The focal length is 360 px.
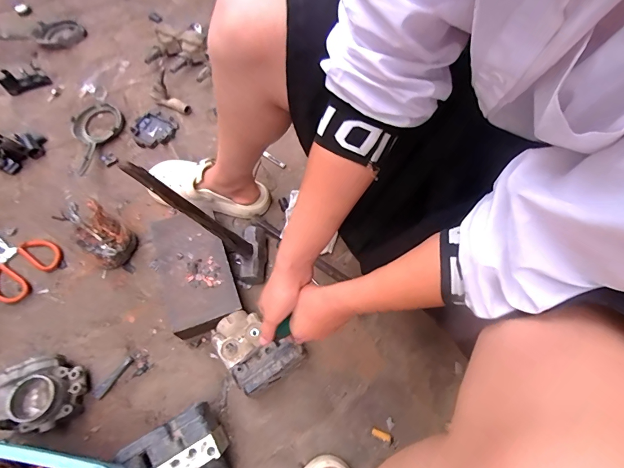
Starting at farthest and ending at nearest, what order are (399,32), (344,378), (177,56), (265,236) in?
(177,56) > (265,236) > (344,378) > (399,32)

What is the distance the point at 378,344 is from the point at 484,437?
0.454 m

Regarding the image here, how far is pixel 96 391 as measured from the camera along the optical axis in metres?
0.620

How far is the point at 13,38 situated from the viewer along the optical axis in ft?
3.277

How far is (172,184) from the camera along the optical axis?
0.746 metres

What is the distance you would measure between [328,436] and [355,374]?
0.347 feet

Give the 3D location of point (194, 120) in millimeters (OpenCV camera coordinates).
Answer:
(-291, -282, 907)

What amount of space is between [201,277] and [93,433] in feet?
0.961

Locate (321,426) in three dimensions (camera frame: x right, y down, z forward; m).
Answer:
(0.015, 0.315, 0.589)

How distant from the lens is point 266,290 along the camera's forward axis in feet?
1.516

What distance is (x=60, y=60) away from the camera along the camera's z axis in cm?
100.5

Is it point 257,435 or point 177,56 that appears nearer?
point 257,435

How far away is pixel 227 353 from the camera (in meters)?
0.568

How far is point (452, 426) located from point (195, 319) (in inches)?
18.44

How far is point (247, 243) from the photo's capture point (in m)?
0.683

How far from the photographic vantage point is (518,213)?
0.776 ft

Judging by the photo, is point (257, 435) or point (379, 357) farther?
point (379, 357)

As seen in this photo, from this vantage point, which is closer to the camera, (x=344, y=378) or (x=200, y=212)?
(x=200, y=212)

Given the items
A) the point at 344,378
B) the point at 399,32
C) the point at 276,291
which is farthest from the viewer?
the point at 344,378

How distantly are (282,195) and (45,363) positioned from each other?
20.12 inches

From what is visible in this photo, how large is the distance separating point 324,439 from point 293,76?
53.7cm

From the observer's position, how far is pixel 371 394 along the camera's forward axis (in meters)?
0.614

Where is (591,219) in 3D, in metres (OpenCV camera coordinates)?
(0.145, -0.007, 0.181)
